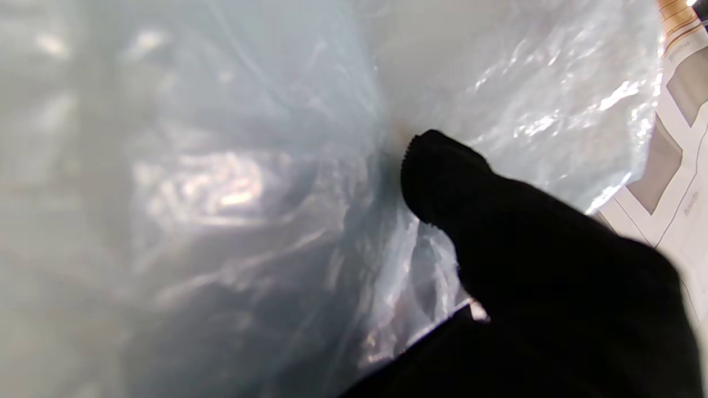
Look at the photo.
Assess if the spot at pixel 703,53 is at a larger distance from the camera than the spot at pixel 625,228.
Yes
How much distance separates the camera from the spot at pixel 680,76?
71.2 cm
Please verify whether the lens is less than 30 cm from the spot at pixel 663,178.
No
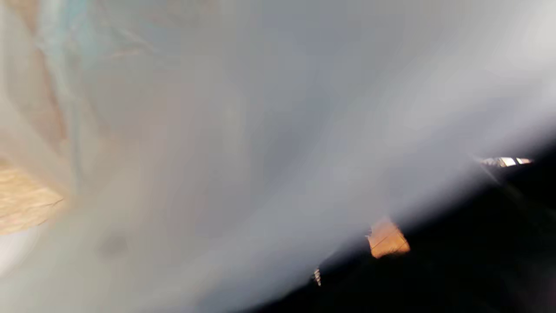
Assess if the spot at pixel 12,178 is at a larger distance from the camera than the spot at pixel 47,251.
No
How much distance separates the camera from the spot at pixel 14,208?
19.9 cm
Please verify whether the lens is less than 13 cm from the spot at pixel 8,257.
No
